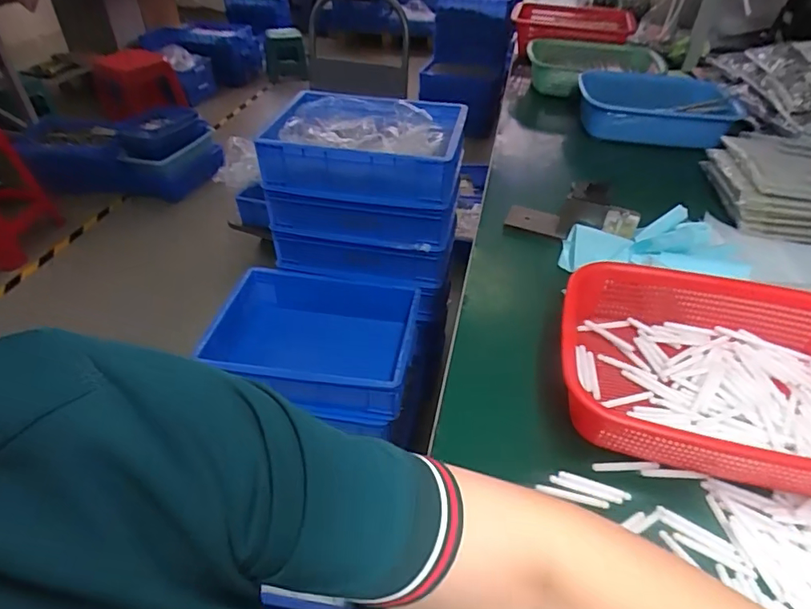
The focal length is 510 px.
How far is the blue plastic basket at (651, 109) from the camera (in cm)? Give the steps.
Opposite edges: (580, 101), (746, 115)
True span ≈ 33.4 cm
Apparent span = √((746 - 580)² + (115 - 101)²) = 167 px
Depth = focal length × true span / apparent span = 510 × 33.4 / 167 = 102.0 cm
